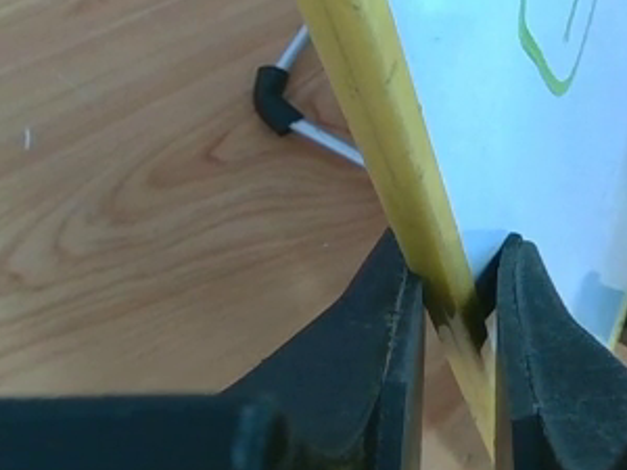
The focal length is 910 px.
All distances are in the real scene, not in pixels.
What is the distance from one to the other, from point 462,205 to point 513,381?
35 mm

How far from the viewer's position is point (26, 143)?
0.298 meters

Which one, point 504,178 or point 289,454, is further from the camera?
point 504,178

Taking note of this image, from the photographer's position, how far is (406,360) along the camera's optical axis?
94 mm

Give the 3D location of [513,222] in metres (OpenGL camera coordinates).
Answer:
(0.031, 0.002, -0.139)

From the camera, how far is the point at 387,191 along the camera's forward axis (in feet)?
0.344

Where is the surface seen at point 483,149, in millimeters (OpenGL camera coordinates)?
(23, 11, -119)

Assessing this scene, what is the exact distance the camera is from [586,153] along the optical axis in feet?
0.564

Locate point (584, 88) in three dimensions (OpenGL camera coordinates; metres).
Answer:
(0.050, 0.027, -0.159)

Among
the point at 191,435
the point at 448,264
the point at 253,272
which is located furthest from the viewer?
the point at 253,272

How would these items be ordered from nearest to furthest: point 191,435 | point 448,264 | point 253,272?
point 191,435 → point 448,264 → point 253,272

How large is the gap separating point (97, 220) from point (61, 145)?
0.027 metres

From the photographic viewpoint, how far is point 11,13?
1.010ft

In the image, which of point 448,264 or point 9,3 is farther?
point 9,3

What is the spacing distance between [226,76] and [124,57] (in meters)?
0.034

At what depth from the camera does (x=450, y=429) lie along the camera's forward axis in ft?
0.993

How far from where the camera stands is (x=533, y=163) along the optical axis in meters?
0.141

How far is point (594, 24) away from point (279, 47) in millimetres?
186

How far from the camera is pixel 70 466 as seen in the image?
1.42 inches

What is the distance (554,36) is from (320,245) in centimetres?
18.2

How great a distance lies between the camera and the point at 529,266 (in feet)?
0.401

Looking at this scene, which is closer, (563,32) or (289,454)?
(289,454)

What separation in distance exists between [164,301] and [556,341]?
0.211 meters
